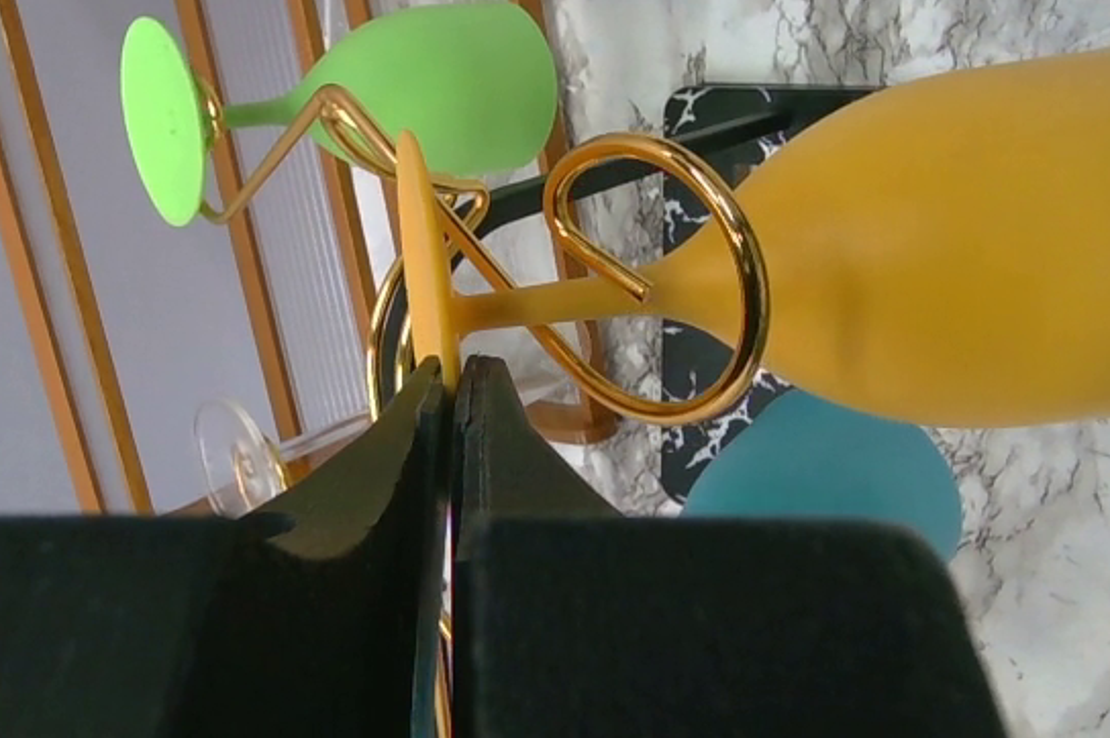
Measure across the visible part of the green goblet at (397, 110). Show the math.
True size ≈ 18.2 cm
Endpoints: (124, 122), (556, 104)
Size in pixels = sqrt((556 - 124)^2 + (122 - 104)^2) = 432 px
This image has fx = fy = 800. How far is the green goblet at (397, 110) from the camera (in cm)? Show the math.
Distance from the camera = focal length * true size / size in pixels = 800 * 18.2 / 432 = 33.7 cm
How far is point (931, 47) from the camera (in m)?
0.367
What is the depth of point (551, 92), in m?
0.365
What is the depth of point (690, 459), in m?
0.498
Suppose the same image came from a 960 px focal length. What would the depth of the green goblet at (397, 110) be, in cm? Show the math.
Distance from the camera = focal length * true size / size in pixels = 960 * 18.2 / 432 = 40.4 cm
